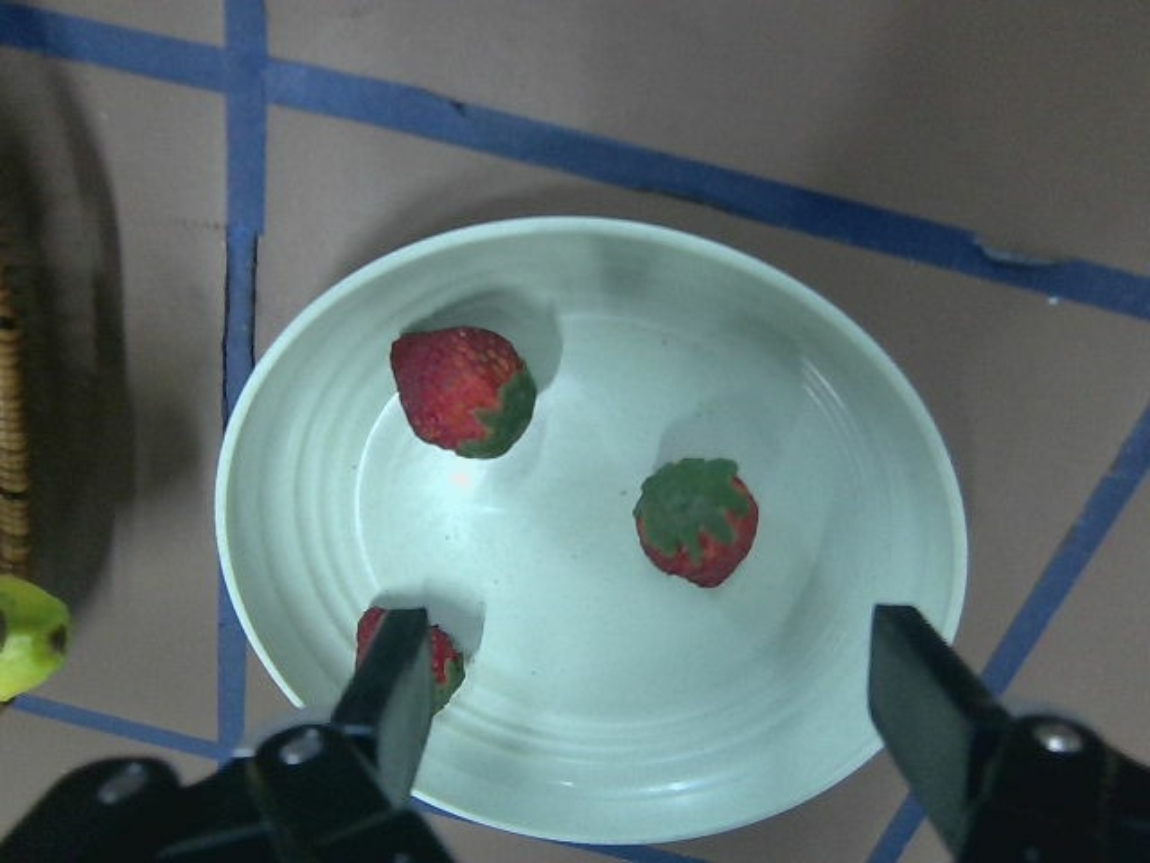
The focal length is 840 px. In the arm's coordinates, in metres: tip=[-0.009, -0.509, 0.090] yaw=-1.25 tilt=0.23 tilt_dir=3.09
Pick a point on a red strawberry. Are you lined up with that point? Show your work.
Red strawberry: pixel (464, 385)
Where the gripper would land: (660, 464)
Error right in the image ≈ -0.046 m
Error up in the image ≈ 0.031 m
Image right, in the arm's axes = (cos(yaw), sin(yaw)) = (cos(-1.25), sin(-1.25)) = (0.315, -0.949)
Image up, in the arm's axes = (-sin(yaw), cos(yaw)) = (0.949, 0.315)
Move = error right × image right + error up × image up = -0.046 × (0.315, -0.949) + 0.031 × (0.949, 0.315) = (0.015, 0.053) m
Target = tip + move = (-0.009, -0.509) + (0.015, 0.053) = (0.006, -0.456) m
Distance to move = √(0.015² + 0.053²) = 0.055 m
Lined up (within 0.02 m)? 0.055 ≥ 0.02, so no
